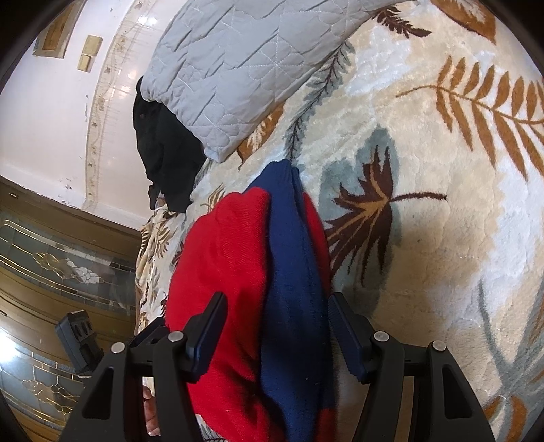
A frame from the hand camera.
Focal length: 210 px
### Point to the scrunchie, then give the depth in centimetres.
I can't answer that: there isn't a scrunchie in the photo.

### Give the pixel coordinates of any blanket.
424,255

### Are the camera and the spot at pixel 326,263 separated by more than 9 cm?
yep

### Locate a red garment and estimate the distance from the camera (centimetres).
221,278, 15.5 cm

